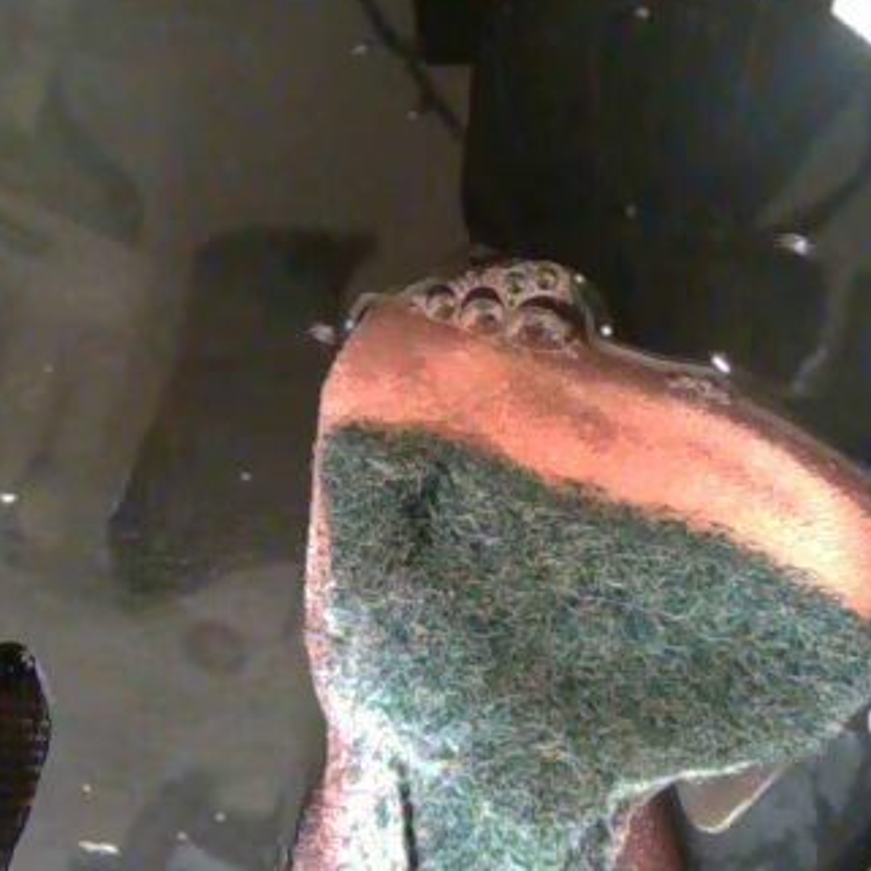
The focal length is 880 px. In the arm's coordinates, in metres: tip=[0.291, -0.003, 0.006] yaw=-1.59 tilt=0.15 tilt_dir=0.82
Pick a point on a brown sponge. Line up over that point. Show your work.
Brown sponge: at (592, 603)
Spot straight below the gripper: (465, 697)
Gap right in the image ≈ 0.013 m
Gap up in the image ≈ 0.019 m
Image right, in the arm's axes = (cos(yaw), sin(yaw)) = (cos(-1.59), sin(-1.59)) = (-0.019, -1.000)
Image up, in the arm's axes = (-sin(yaw), cos(yaw)) = (1.000, -0.019)
Move = gap right × image right + gap up × image up = 0.013 × (-0.019, -1.000) + 0.019 × (1.000, -0.019) = (0.019, -0.013) m
Target = tip + move = (0.291, -0.003) + (0.019, -0.013) = (0.310, -0.016) m
Length of the move = √(0.019² + (-0.013)²) = 0.023 m
Lined up already (within 0.02 m)? 0.023 ≥ 0.02, so no
